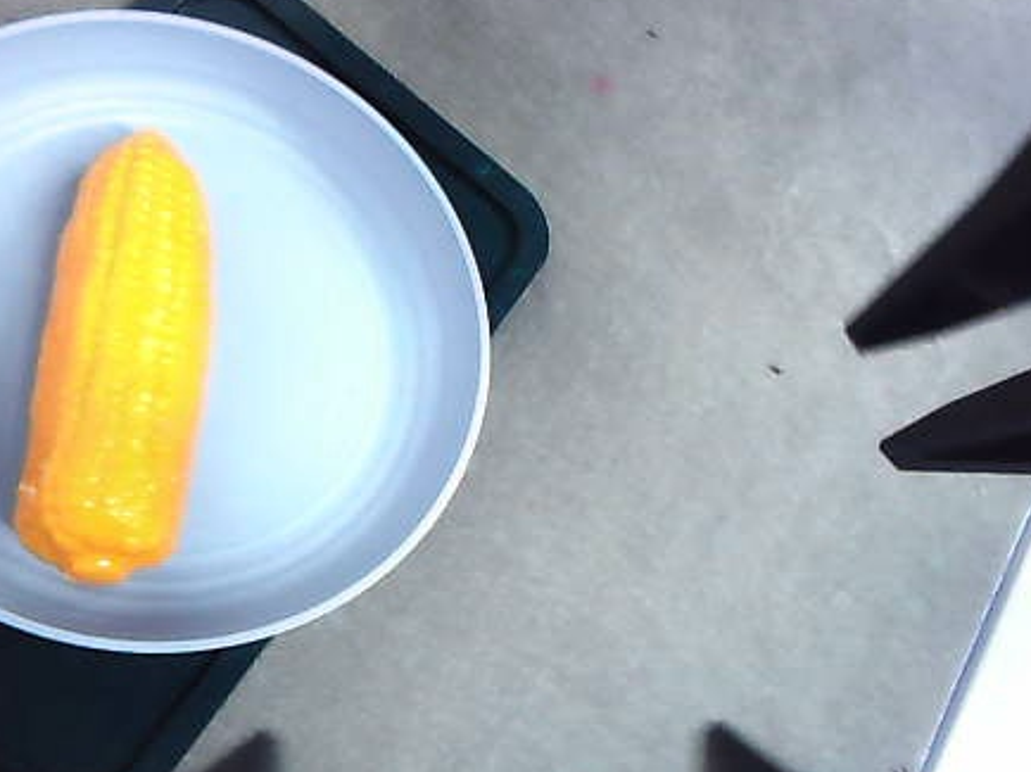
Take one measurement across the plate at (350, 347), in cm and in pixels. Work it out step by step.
True size ~ 20.4 cm
Opposite edges: (135, 13), (135, 649)
Apparent size = 649 - 13 = 636 px
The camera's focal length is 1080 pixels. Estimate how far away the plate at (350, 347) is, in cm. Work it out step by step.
Distance = focal length * true size / apparent size = 1080 * 20.4 / 636 = 34.6 cm
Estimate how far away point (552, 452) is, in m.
0.396
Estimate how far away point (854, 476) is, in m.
0.437
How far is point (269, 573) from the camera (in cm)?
34.1
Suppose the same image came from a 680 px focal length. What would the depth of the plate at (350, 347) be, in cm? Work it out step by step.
Distance = focal length * true size / apparent size = 680 * 20.4 / 636 = 21.8 cm
